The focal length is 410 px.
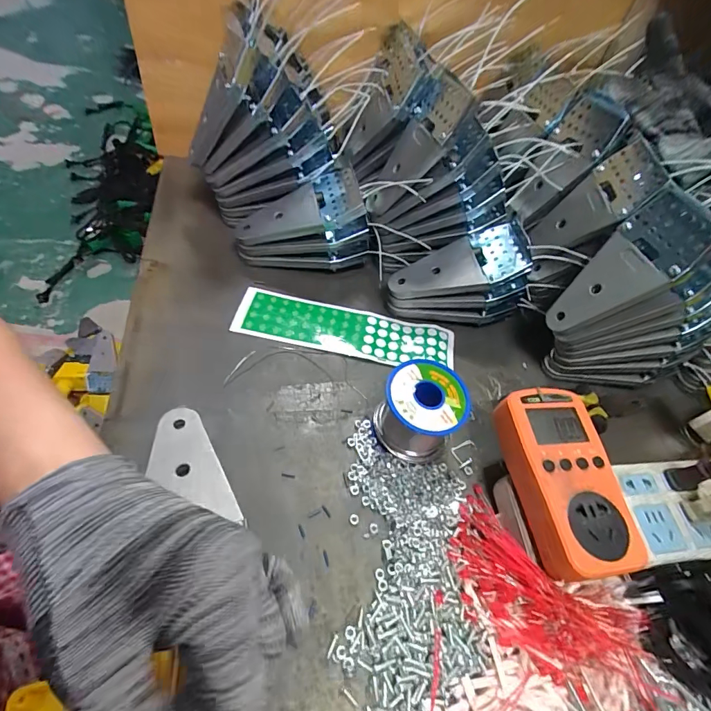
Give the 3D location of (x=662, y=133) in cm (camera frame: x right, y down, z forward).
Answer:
(28.5, -20.7, 37.2)

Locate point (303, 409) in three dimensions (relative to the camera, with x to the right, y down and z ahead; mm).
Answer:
(-45, 47, 363)

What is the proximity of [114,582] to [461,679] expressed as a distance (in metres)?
0.22

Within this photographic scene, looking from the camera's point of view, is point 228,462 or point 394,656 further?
point 228,462

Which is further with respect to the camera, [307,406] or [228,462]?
[307,406]

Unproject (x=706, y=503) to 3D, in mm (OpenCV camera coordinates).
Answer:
(275, 116, 316)

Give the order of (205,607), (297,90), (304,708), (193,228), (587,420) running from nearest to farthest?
(205,607), (304,708), (587,420), (297,90), (193,228)

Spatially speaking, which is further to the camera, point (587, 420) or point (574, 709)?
point (587, 420)

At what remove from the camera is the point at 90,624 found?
14.2cm

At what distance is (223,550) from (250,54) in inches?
16.47

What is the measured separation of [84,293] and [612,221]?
1617mm

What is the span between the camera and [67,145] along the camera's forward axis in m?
2.07

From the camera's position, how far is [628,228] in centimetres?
34.5

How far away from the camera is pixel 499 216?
44.2 centimetres

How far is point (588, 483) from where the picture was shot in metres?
0.28

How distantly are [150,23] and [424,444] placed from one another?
1.646ft

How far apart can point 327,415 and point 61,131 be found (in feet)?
8.44

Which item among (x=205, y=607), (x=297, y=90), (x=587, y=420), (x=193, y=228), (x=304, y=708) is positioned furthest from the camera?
(x=193, y=228)

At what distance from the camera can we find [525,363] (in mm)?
436

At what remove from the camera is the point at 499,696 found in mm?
252

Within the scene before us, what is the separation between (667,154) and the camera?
35.7 cm

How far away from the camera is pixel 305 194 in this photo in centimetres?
44.1

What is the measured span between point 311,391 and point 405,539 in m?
0.15
